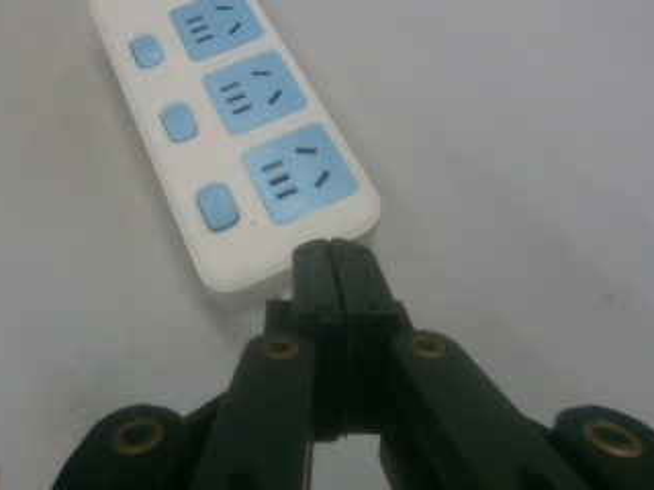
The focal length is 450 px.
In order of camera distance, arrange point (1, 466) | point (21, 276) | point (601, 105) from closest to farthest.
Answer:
point (1, 466) → point (21, 276) → point (601, 105)

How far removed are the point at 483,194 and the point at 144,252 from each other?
14.7cm

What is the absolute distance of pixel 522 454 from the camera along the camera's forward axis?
5.2 cm

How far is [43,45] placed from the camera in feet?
0.72

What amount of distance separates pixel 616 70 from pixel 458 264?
0.430 ft

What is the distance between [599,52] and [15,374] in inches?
11.82

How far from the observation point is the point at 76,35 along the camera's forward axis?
0.727ft

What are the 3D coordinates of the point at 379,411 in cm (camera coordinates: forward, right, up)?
(7.8, 0.9, -2.9)

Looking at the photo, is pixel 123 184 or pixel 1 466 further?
pixel 123 184

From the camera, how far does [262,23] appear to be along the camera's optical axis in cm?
19.2

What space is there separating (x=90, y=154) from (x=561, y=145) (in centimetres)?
21.5

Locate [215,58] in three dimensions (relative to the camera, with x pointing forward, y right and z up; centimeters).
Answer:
(18.4, -4.7, 7.9)

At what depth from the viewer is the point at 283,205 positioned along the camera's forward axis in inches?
6.31

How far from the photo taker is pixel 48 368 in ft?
0.54

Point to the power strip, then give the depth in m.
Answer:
(246, 131), 0.171 m

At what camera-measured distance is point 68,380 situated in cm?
16.2

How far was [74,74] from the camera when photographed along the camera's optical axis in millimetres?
213

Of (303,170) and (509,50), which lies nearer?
(303,170)
